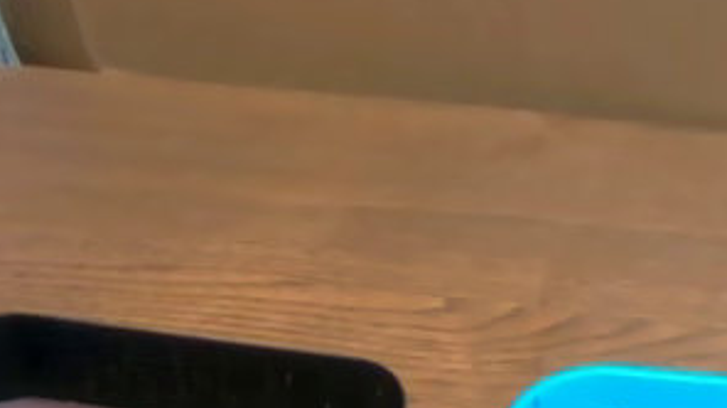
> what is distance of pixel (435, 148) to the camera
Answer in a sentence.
The estimated depth of pixel (435, 148) from the camera is 559 millimetres.
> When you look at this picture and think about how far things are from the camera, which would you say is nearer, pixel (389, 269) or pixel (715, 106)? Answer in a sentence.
Weighing pixel (389, 269) against pixel (715, 106) for camera distance, the nearer is pixel (389, 269).
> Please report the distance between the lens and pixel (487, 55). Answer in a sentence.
Pixel (487, 55) has a depth from the camera of 620 millimetres.
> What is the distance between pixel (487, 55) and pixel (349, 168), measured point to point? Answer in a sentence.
Pixel (487, 55) and pixel (349, 168) sit about 160 millimetres from each other.
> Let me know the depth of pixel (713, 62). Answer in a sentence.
The camera sees pixel (713, 62) at a depth of 553 millimetres.
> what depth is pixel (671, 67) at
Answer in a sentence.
The camera sees pixel (671, 67) at a depth of 567 millimetres.
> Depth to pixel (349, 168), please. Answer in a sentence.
The scene depth at pixel (349, 168) is 543 millimetres.
